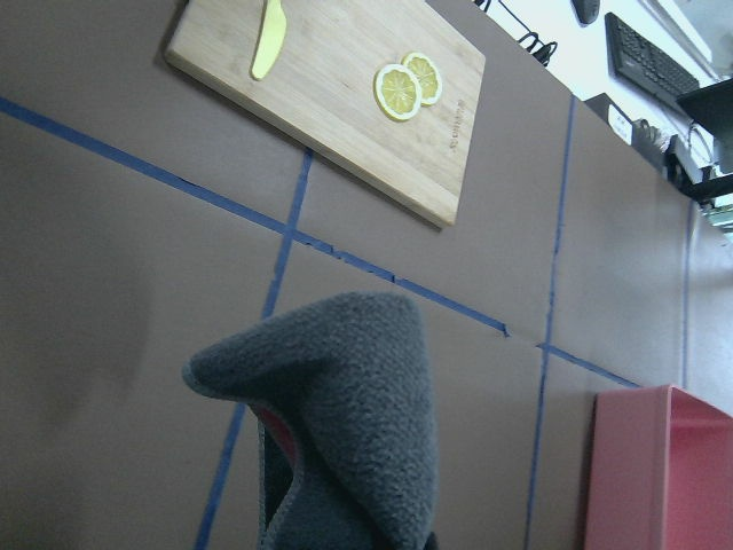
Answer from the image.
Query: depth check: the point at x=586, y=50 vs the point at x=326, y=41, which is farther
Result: point at x=586, y=50
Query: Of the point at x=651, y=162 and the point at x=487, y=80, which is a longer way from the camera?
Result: point at x=651, y=162
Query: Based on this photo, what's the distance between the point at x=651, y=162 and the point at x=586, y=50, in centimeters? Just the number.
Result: 25.8
